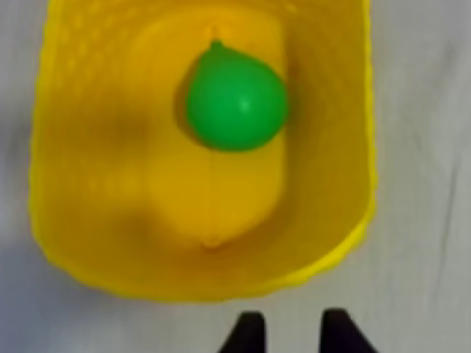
how wide would u say the pear is
In millimeters, please. Answer in JSON.
=> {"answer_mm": 68}
Could you work out the distance between the yellow basket near column 102, row 176 and the pear near column 234, row 99 (millimeters)? Answer in JSON.
=> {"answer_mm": 103}
